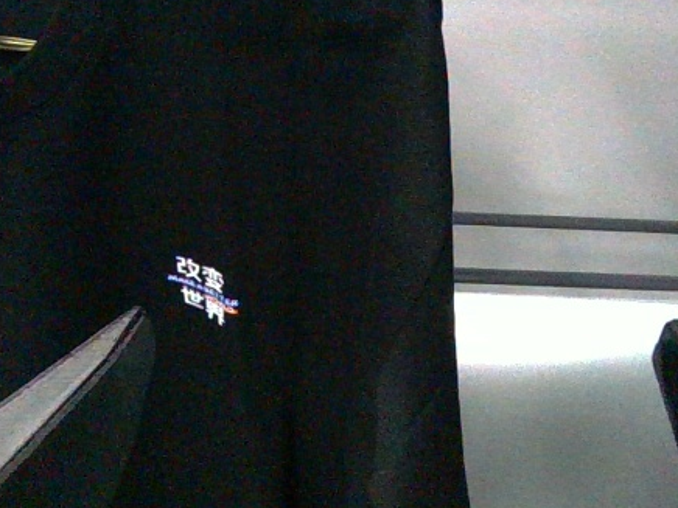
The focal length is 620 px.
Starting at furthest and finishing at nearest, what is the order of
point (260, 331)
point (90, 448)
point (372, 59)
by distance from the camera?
point (260, 331) > point (372, 59) > point (90, 448)

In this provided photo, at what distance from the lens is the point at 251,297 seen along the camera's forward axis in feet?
1.065

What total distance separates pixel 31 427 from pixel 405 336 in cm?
23.9

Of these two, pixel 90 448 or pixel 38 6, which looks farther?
pixel 38 6

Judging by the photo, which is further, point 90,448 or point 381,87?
point 381,87

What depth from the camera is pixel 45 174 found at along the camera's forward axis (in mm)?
259

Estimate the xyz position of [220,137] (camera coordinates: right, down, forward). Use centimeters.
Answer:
(-5.2, -5.1, 26.7)

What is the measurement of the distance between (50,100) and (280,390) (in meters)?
0.200

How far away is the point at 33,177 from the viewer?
25.9cm

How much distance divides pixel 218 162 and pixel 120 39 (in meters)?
0.065

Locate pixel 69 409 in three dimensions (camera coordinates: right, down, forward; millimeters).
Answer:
(-33, 19, 76)

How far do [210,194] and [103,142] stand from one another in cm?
5.1

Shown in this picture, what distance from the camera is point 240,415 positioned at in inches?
14.26

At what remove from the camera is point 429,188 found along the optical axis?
0.261 metres

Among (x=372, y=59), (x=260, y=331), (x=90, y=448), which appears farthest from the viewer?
(x=260, y=331)

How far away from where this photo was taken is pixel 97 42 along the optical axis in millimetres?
236

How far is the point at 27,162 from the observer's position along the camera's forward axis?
10.03 inches

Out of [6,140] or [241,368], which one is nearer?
[6,140]

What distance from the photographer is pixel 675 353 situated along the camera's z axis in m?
0.096

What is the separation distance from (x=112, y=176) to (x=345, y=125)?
0.347 ft

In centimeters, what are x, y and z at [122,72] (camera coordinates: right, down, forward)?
(-8.7, -7.3, 24.6)

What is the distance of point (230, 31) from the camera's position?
0.790 feet

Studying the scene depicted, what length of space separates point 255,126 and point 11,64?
0.366 feet
